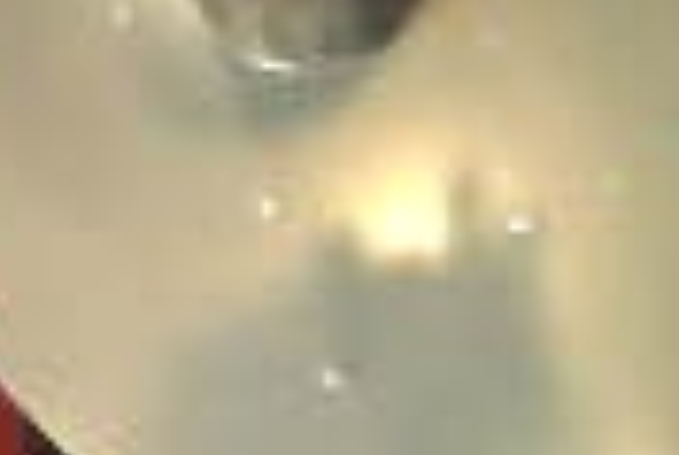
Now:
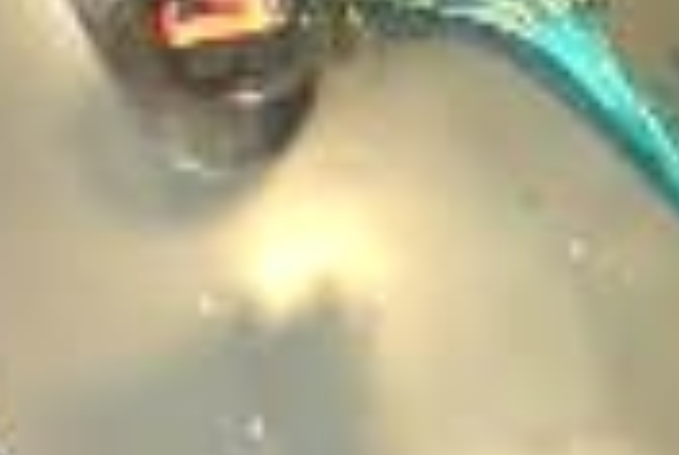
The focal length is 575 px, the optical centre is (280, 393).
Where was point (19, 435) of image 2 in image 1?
[55, 383]
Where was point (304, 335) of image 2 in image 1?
[405, 270]
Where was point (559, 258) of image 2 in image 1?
out of view
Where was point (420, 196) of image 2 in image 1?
[552, 108]
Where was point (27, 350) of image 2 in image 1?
[68, 284]
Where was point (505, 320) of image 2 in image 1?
[656, 268]
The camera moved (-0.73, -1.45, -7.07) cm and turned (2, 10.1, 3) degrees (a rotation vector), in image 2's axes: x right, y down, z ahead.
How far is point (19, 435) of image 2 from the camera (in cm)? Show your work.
Match in image 1: (55, 383)
Lens distortion: too large to triangulate
Depth by eye ≈ 34.3 cm
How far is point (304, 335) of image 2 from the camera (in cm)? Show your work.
Match in image 1: (405, 270)
Lens distortion: small
Corrected for the turn = (405, 270) rotated by (-2, -10.1, -3) degrees = (295, 290)
Parallax in y = 290 − 335 = -45 px
Pixels from centre = 290 − 393 = -103 px
Depth = (focal length × move down − pixels from centre × move ahead) / parallax = (575 × (-1.45) − (-103) × (-7.07)) / (-45) = (-833.75 − 728.21) / (-45) = -1561.96 / (-45) = 34.7 cm
